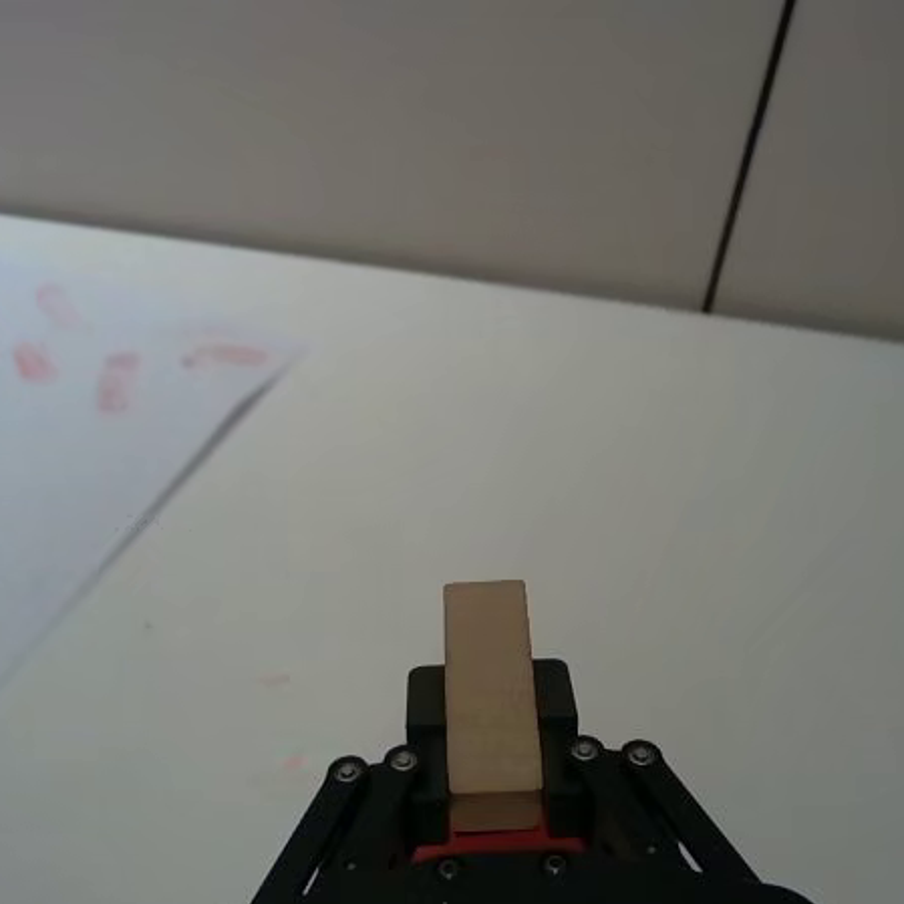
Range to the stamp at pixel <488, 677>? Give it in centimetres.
The depth of the stamp at pixel <488, 677> is 15.6 cm.
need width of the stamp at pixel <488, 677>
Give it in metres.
A grasp on the stamp at pixel <488, 677> requires a jaw opening of about 0.017 m.
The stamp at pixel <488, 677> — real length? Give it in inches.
The longest visible dimension of the stamp at pixel <488, 677> is 1.9 in.
